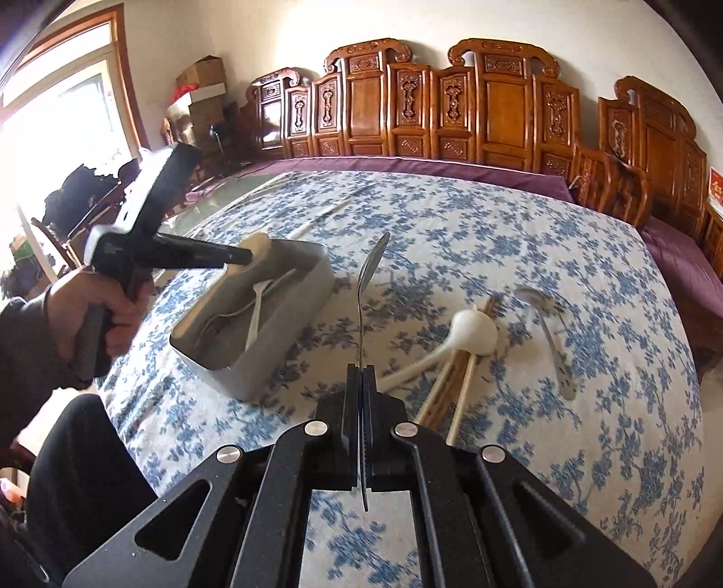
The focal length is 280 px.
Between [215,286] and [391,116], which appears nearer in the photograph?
[215,286]

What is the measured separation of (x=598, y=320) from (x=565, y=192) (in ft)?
2.69

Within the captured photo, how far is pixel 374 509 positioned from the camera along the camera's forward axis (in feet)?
0.55

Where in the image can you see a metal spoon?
(368,276)

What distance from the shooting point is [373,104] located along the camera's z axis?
3.745ft

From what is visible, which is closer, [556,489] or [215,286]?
[556,489]

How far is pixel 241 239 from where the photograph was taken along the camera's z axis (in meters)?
0.52

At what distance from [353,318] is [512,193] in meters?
0.50

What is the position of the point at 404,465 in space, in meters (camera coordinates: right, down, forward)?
(0.013, 0.045, 0.069)

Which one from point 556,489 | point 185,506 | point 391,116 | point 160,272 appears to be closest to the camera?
point 185,506

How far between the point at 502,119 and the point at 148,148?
234.2cm

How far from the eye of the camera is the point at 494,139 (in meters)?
0.96

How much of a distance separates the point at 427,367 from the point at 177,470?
0.891 ft

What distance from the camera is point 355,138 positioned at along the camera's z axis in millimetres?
1290

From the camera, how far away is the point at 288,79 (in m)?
1.26

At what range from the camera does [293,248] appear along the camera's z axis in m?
0.37

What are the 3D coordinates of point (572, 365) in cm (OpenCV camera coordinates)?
(22.1, 6.3, 22.3)

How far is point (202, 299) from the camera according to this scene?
299 mm
